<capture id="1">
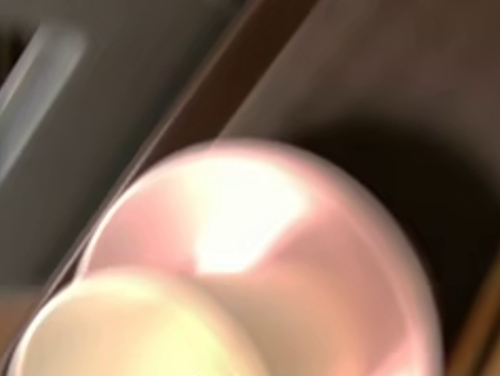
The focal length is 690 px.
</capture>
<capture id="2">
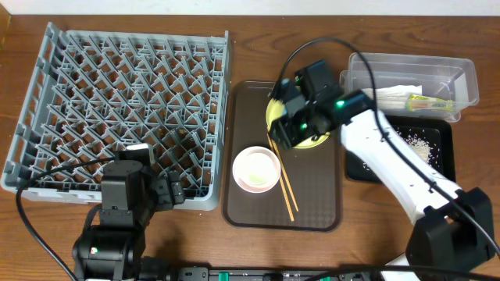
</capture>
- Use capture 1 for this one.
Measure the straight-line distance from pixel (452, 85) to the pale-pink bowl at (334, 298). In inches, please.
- Approximately 3.2in
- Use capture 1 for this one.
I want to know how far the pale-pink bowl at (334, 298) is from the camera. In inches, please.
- Approximately 7.4in
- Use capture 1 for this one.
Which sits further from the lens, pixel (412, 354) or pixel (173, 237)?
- Pixel (173, 237)
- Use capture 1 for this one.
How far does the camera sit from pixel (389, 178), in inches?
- Approximately 9.0in
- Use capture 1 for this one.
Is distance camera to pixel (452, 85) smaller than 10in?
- Yes
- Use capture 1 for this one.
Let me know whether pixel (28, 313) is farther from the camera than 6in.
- Yes
